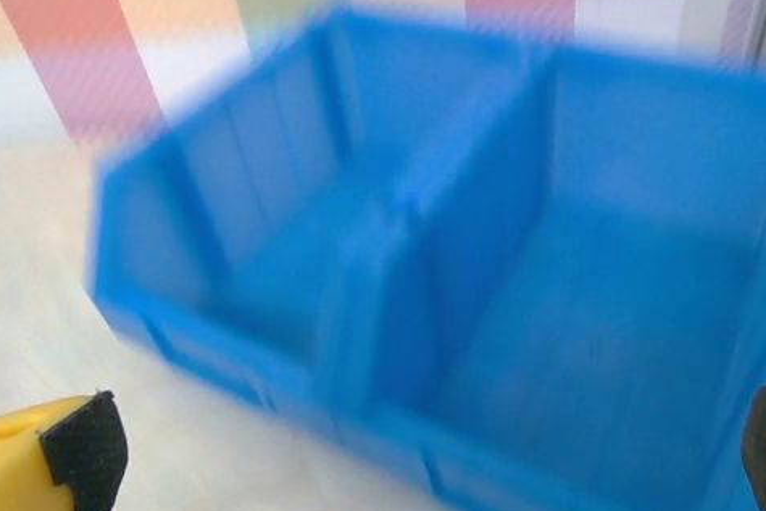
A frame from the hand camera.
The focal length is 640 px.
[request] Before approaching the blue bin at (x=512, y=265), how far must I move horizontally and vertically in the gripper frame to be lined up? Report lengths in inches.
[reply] 2.0 inches right; 5.5 inches down
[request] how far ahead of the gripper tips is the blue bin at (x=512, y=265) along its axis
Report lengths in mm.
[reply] 257 millimetres
